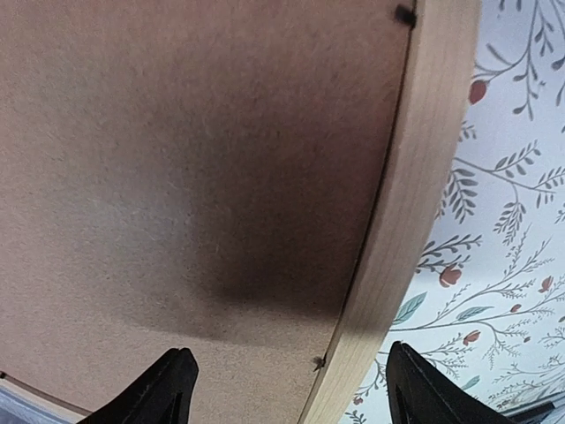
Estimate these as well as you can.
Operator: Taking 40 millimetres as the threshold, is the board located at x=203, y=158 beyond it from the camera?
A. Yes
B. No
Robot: A.
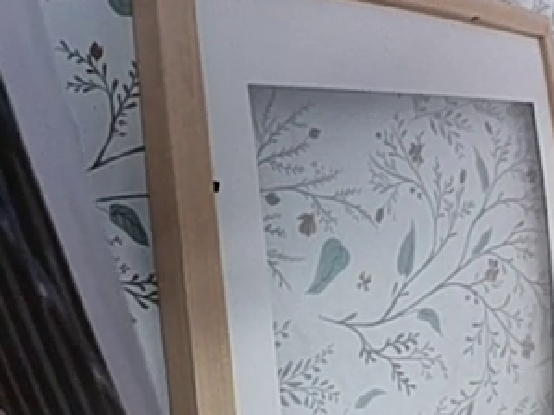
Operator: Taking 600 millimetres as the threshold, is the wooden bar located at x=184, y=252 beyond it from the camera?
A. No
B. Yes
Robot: A.
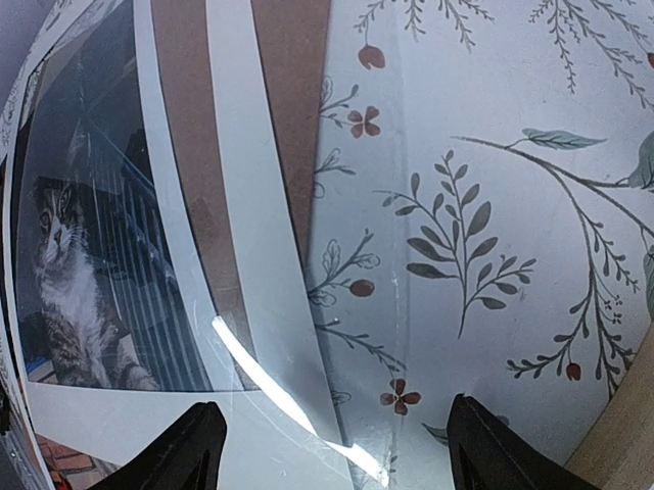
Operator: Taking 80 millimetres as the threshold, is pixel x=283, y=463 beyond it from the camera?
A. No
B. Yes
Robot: B.
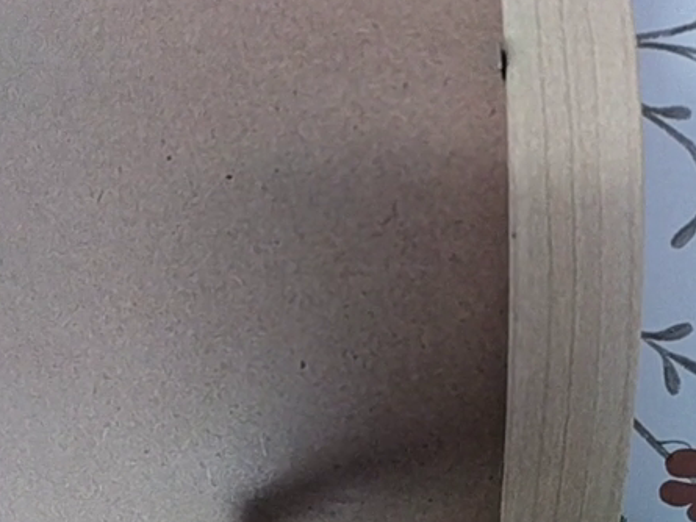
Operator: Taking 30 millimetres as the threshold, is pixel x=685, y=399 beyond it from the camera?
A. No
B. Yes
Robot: B.
